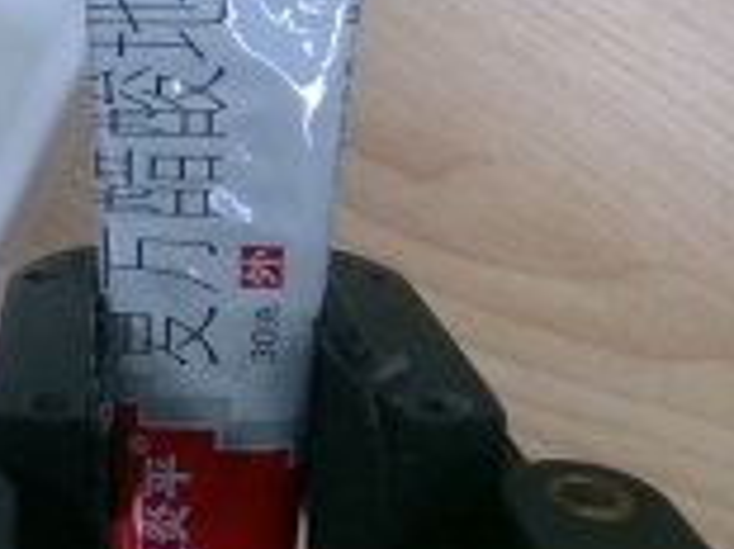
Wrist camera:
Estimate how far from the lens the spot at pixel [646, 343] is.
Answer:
11.4 inches
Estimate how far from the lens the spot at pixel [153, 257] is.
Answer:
3.4 inches
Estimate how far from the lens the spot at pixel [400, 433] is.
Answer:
3.1 inches
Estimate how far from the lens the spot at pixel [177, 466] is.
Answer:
3.7 inches
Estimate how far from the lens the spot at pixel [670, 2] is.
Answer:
10.7 inches
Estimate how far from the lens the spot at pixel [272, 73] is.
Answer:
3.2 inches
